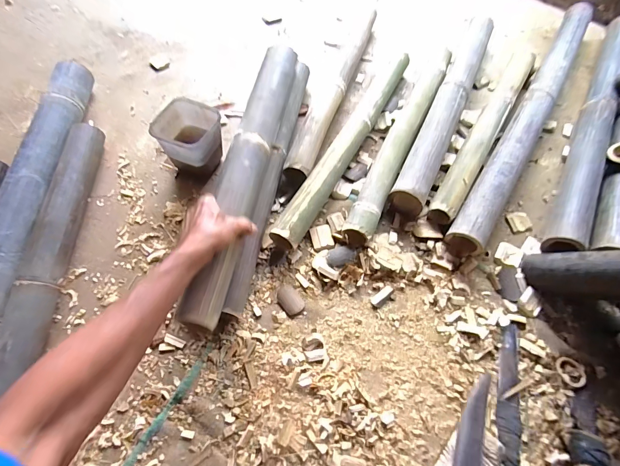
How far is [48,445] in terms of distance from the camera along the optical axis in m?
0.268

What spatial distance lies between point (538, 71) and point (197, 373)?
110.1 cm

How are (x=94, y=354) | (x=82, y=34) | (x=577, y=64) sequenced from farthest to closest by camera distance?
(x=577, y=64), (x=82, y=34), (x=94, y=354)

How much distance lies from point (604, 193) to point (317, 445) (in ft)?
2.603

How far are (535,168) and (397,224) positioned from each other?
407mm

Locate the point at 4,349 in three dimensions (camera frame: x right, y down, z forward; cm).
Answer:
(-46.8, 17.9, 49.7)

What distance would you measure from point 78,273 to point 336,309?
49.2cm

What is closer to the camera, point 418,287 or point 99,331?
point 99,331

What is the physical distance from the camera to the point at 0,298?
1.743 ft

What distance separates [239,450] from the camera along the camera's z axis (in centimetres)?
50.6

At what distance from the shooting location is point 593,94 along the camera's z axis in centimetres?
84.9

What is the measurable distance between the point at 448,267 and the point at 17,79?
3.518 feet

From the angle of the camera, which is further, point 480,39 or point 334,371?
point 480,39

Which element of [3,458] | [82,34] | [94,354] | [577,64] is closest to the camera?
[3,458]

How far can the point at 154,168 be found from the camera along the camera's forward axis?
0.721m

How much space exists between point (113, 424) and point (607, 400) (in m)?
0.821

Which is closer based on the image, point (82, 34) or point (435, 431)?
point (435, 431)

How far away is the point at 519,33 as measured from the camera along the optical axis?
3.464ft

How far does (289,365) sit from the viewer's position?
56.2 cm

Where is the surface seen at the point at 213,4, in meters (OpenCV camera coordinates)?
(-0.286, -0.676, 0.962)

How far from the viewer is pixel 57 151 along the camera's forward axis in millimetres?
660

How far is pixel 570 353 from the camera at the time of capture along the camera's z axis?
0.578 metres

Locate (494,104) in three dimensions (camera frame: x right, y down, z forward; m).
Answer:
(0.452, -0.314, 0.793)
